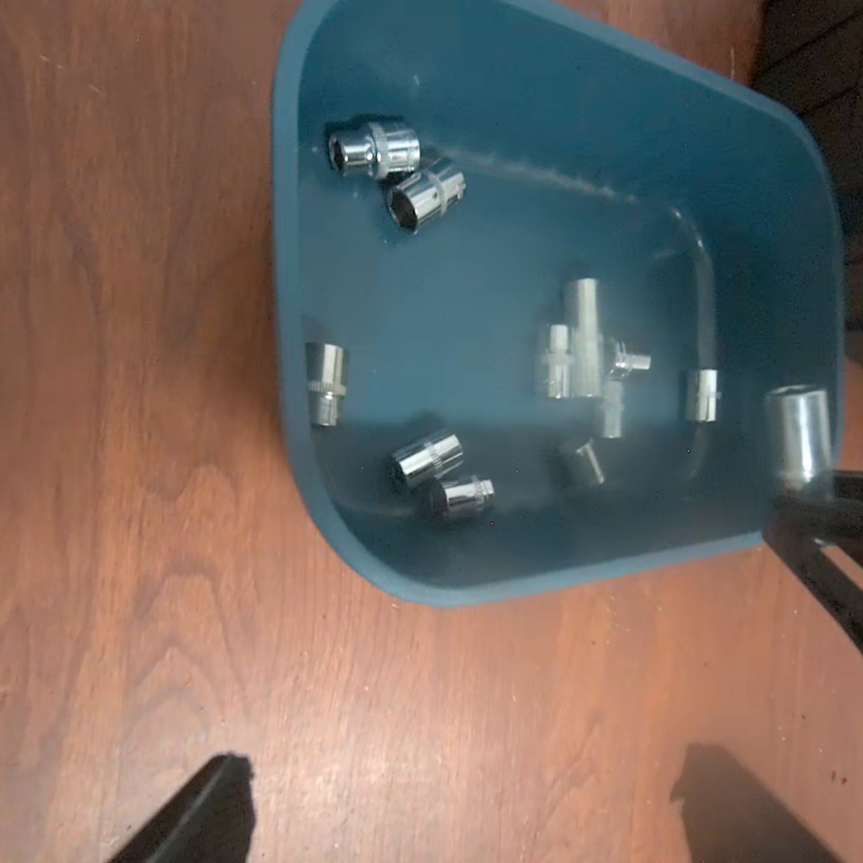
Q: Work out whether, in its camera frame, the gripper shifts up or down to point straight at the short socket at <431, 189>.
A) up
B) down
A: A) up
Q: Looking at this frame, should the TCP go left to align with the short socket at <431, 189>?
A) No
B) Yes
A: B) Yes
Q: Compute the left/right, up/down and forward/back components of the move to the chrome socket at <371, 148>, in the hand frame.
A) right 0.036 m, up 0.087 m, forward 0.155 m
B) left 0.036 m, up 0.087 m, forward 0.155 m
C) right 0.036 m, down 0.087 m, forward 0.155 m
D) left 0.036 m, down 0.087 m, forward 0.155 m
A: B) left 0.036 m, up 0.087 m, forward 0.155 m
Q: what's the forward distance to the short socket at <431, 189> from the fingertips along the tool axis
A) 0.163 m
B) 0.091 m
A: A) 0.163 m
